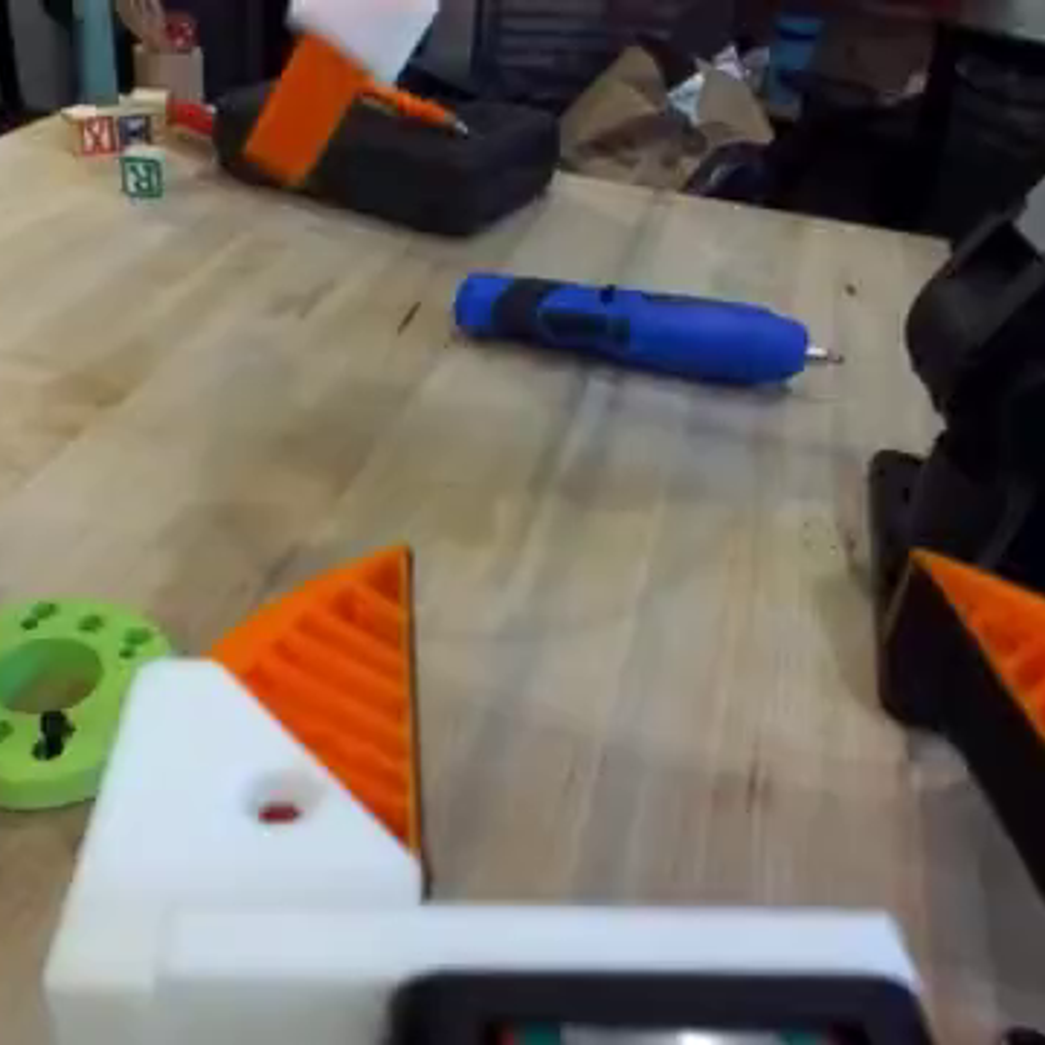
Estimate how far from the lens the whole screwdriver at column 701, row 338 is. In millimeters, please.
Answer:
597 millimeters
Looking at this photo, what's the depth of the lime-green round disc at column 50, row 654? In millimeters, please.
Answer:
383 millimeters
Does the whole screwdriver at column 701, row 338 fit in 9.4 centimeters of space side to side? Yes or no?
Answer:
yes
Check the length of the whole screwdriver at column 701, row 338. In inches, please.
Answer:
9.3 inches
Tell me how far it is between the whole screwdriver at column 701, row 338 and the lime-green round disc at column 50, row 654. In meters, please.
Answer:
0.395 meters
